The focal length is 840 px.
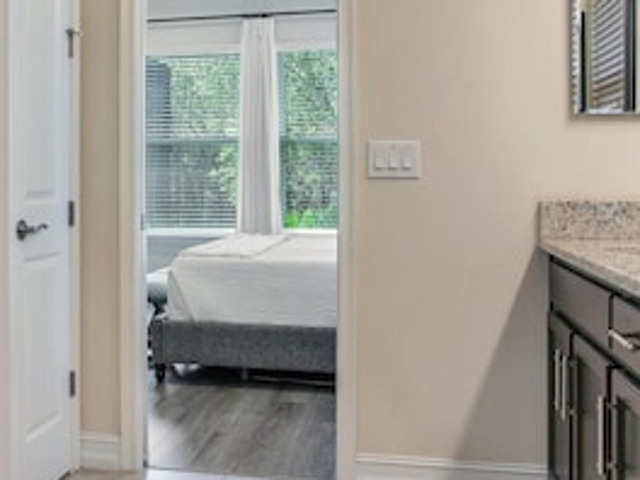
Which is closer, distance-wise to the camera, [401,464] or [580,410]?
[580,410]

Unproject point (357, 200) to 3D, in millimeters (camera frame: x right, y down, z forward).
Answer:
(118, -142, 2972)

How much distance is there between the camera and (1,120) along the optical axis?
241 centimetres

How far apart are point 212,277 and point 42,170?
6.00 ft

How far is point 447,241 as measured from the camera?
9.72 ft

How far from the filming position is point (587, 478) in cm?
235

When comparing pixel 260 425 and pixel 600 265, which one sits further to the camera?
pixel 260 425

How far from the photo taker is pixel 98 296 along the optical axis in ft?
10.0

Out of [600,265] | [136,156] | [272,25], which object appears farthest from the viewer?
[272,25]

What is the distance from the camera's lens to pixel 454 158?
9.64 feet

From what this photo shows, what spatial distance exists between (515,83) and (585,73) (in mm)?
215

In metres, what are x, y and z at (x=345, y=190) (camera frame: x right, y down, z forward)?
(0.08, -0.18, 2.96)

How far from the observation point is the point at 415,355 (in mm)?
3006

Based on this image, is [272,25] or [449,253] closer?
[449,253]

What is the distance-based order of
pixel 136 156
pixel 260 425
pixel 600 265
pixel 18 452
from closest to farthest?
pixel 600 265
pixel 18 452
pixel 136 156
pixel 260 425

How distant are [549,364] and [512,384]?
0.49 ft

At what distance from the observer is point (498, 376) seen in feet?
9.83

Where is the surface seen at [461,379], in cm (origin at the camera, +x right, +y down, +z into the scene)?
(46, 47, 300)

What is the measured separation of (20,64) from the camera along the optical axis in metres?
2.53

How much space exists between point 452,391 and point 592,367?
2.71ft

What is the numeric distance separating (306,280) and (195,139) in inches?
126

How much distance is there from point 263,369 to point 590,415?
7.98 feet

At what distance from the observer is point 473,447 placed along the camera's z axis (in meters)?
3.02
